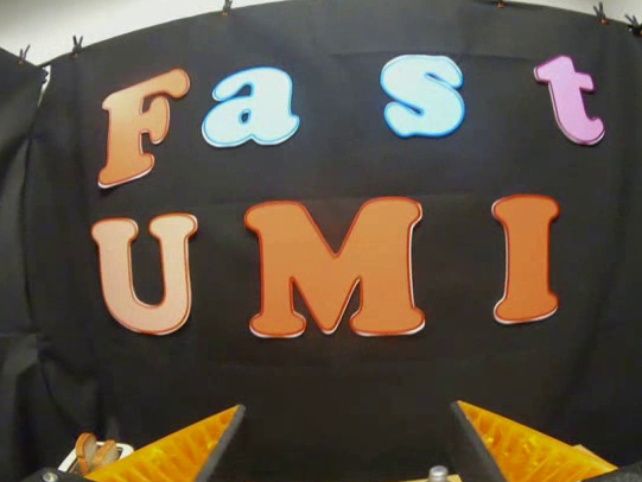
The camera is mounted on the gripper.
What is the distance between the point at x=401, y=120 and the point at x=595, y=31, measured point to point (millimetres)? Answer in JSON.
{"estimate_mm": 787}
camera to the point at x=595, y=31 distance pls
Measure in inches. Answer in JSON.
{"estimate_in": 31.4}
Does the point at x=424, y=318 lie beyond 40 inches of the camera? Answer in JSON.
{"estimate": false}
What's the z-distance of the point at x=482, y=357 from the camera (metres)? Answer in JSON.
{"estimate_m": 0.736}
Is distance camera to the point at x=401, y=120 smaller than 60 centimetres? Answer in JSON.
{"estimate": false}
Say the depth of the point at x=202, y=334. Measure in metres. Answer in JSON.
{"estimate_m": 0.807}
